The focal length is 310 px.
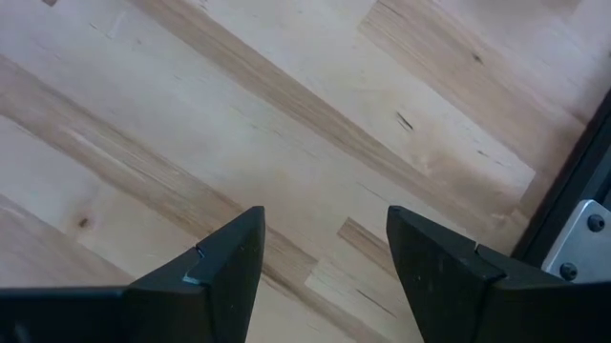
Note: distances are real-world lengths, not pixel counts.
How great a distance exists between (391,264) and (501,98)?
11.9cm

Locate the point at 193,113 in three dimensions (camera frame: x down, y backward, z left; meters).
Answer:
(-0.030, -0.160, 0.058)

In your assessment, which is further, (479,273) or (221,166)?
(221,166)

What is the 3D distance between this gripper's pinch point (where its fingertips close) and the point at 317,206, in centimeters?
6.0

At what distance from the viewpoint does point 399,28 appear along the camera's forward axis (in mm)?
177

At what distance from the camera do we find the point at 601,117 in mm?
190

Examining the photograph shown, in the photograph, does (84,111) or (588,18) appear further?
(588,18)

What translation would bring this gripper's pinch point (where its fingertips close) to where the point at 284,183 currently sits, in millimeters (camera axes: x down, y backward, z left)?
(-12, -57, 22)

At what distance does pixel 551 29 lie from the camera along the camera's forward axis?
191mm

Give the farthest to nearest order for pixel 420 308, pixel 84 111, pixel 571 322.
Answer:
pixel 84 111, pixel 420 308, pixel 571 322

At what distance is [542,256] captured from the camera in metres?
0.169

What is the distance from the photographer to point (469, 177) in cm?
18.1

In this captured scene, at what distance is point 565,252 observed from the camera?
6.27 inches

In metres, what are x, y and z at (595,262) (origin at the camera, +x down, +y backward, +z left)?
(0.047, -0.159, -0.151)

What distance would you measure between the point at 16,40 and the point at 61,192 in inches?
3.03

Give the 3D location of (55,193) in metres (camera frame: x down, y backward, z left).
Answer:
(0.011, -0.151, 0.122)

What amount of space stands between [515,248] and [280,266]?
0.141 m

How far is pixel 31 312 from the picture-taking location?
3.4cm

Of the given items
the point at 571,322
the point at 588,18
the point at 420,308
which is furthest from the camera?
the point at 588,18

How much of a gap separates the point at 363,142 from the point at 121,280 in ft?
0.474

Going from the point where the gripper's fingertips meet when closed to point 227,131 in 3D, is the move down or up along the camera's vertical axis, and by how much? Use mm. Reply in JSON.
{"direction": "up", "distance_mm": 39}

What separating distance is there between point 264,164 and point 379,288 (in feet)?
0.308

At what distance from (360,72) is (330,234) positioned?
0.091 metres

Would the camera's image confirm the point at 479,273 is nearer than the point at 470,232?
Yes

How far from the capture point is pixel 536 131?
18.8 centimetres

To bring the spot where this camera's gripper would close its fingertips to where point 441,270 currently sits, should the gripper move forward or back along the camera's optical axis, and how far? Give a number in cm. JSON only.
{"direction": "back", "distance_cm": 3.1}

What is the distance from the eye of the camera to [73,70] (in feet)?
0.501
